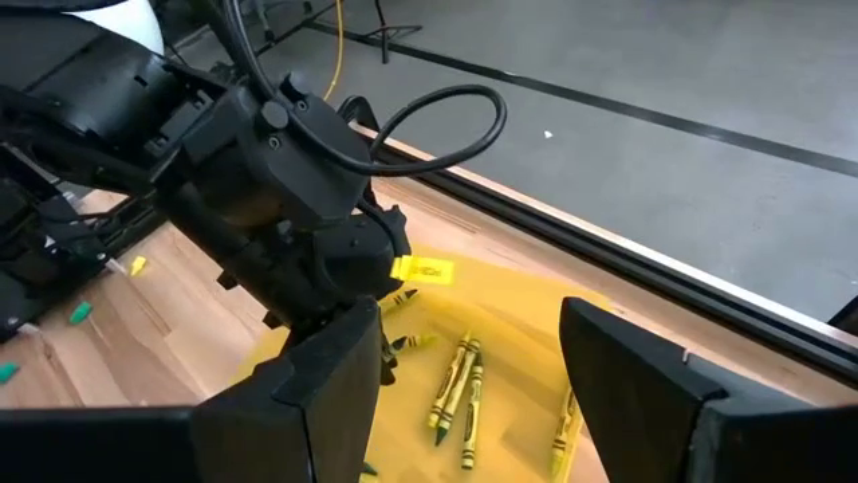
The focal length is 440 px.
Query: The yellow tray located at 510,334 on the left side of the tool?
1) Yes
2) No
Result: 2
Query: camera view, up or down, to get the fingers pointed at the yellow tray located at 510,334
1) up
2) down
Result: 2
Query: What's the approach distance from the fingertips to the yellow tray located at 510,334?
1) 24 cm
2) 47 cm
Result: 1
